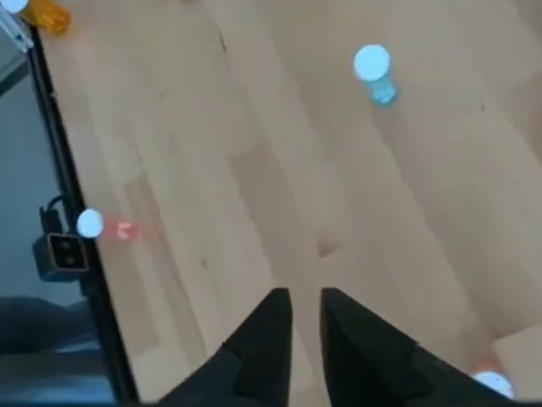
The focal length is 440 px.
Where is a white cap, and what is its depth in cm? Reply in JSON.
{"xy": [373, 56], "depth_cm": 33.7}
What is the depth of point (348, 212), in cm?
39.1
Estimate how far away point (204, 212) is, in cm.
45.1
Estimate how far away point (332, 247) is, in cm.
39.2
